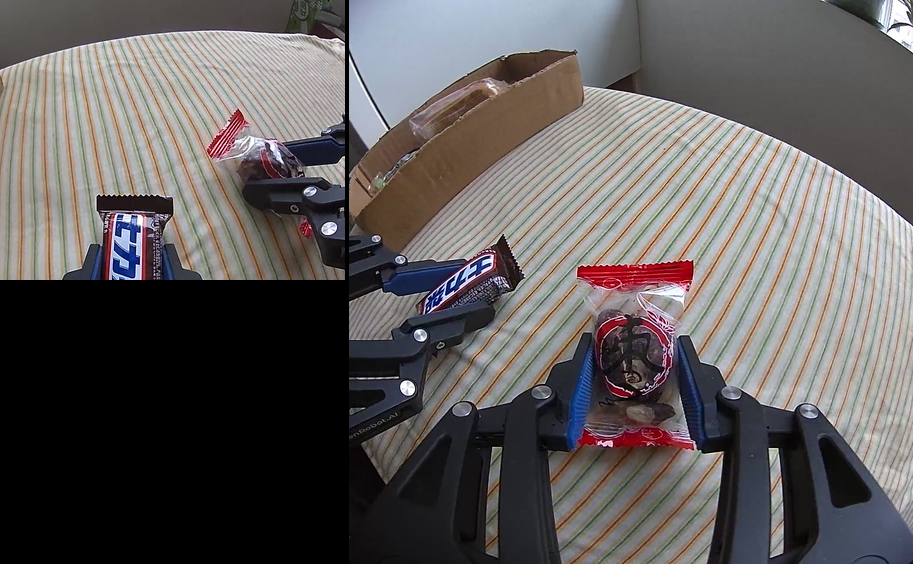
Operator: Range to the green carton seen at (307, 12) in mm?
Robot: Approx. 733mm.
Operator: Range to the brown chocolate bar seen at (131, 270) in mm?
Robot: Approx. 93mm.
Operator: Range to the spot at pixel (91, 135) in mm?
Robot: Approx. 173mm.
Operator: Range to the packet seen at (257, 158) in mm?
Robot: Approx. 144mm.
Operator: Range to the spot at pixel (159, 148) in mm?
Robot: Approx. 170mm.
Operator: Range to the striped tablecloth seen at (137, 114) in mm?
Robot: Approx. 191mm.
